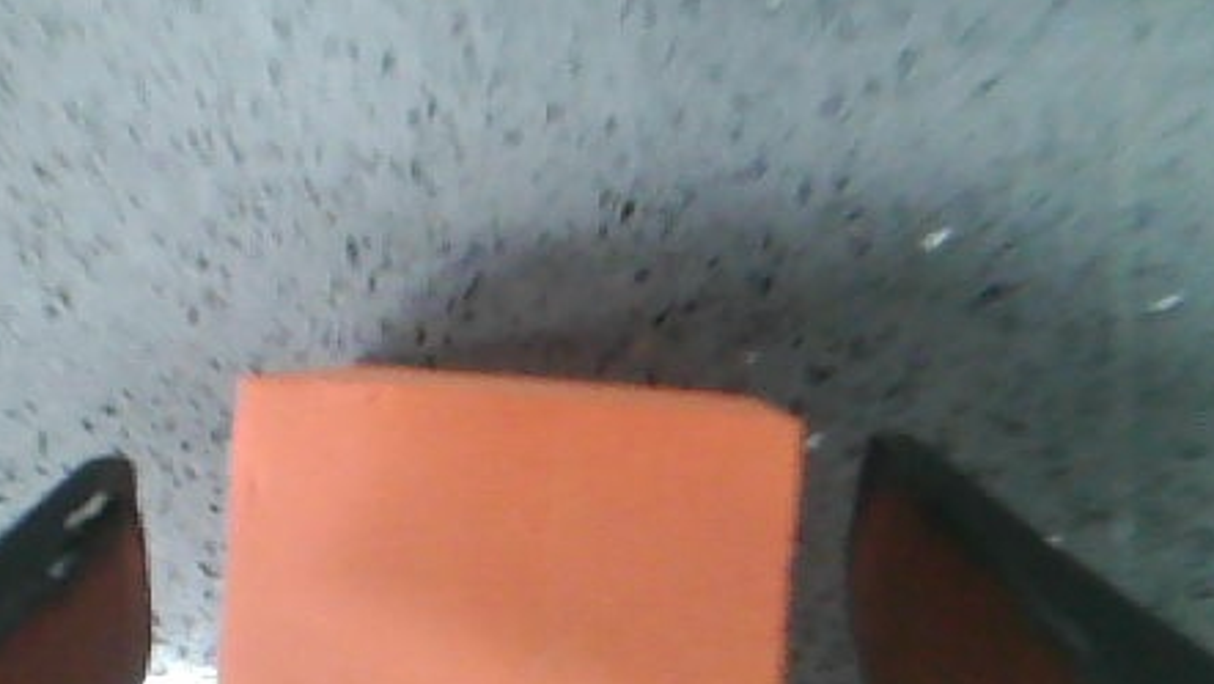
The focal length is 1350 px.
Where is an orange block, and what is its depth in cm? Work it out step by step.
Pixel: (506, 616)
Endpoints: (227, 613), (783, 655)
Size in pixels = √((783 − 227)² + (655 − 613)²) = 558 px
Real size ≈ 5.7 cm
Depth = focal length × real size / size in pixels = 1350 × 5.7 / 558 = 13.8 cm
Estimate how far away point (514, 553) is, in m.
0.14
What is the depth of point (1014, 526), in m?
0.10
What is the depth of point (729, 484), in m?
0.14
